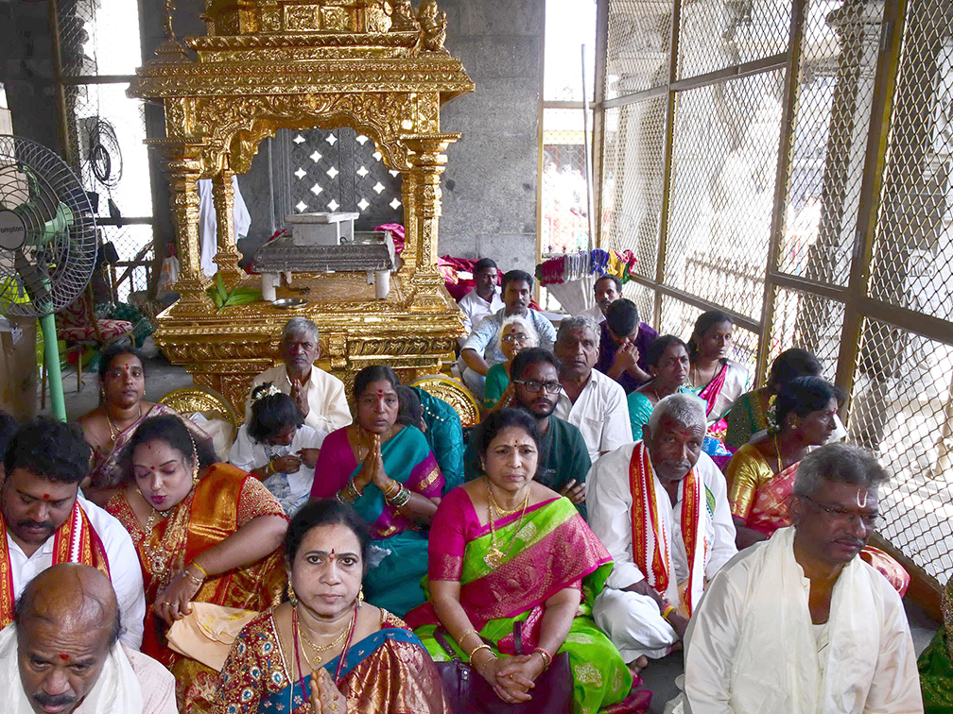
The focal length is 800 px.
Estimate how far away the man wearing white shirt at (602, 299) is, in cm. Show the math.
Edge pixels: (616, 276), (589, 317)
Real size ≈ 35.6 cm
Size in pixels = √((616 − 589)² + (317 − 276)²) = 49 px
Distance from the camera = focal length × real size ÷ size in pixels = 800 × 35.6 ÷ 49 = 581.2 cm
